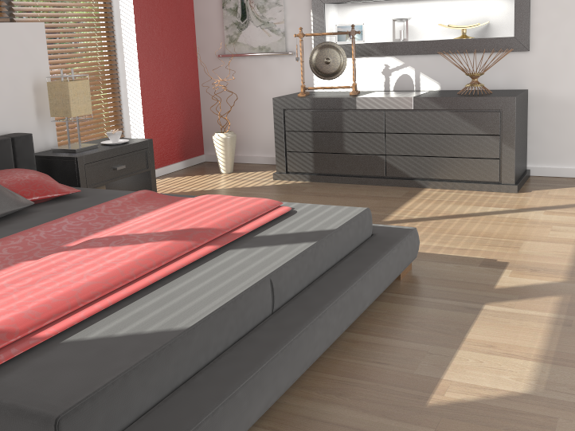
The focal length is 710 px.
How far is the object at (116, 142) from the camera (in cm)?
452.8
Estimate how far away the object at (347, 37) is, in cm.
547.0
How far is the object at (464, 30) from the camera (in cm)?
508.9
